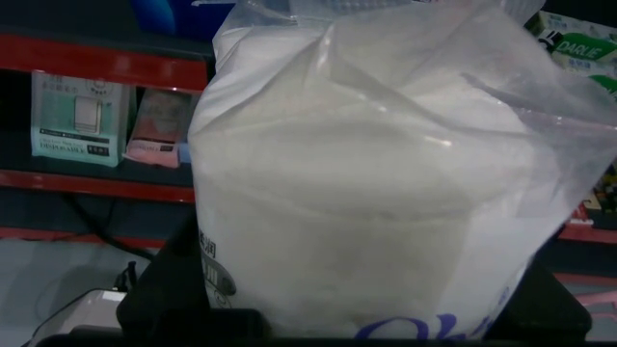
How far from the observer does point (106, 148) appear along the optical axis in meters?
0.705

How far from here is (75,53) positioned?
34.8 centimetres

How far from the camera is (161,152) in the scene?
72.4 cm

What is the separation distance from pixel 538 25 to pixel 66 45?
571 millimetres

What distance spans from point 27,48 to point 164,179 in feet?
1.390

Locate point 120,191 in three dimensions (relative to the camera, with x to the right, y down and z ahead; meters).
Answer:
(-0.433, 0.039, 0.731)

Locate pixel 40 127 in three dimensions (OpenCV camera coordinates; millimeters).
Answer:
(-576, -101, 678)

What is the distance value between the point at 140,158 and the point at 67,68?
15.54 inches

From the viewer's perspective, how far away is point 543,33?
0.400m

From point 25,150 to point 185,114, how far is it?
35.0 cm

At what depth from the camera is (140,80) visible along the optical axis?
368mm

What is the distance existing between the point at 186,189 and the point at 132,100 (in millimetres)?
241

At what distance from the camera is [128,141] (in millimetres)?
741

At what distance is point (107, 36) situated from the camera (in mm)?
348

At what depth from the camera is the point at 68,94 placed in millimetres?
675

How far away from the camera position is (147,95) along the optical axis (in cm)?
77.9

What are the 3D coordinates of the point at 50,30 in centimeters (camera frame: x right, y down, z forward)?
(-27.8, -15.6, 34.1)

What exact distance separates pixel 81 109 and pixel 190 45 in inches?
19.06
